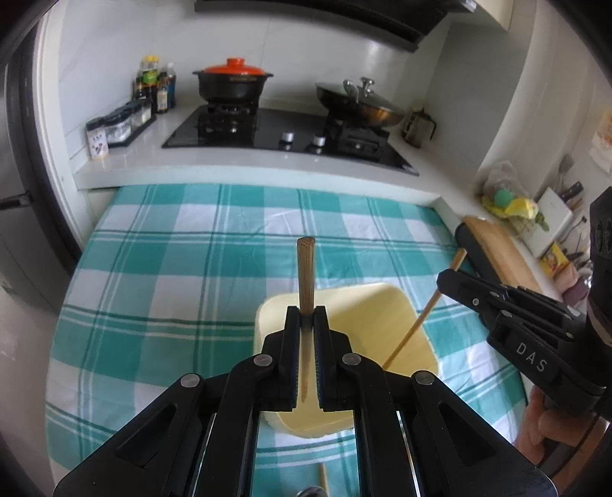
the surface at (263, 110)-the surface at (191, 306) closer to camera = surface at (191, 306)
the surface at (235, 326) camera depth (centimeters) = 30.6
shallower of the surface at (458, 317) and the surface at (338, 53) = surface at (458, 317)
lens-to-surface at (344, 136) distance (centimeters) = 69.3
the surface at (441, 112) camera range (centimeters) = 79.5
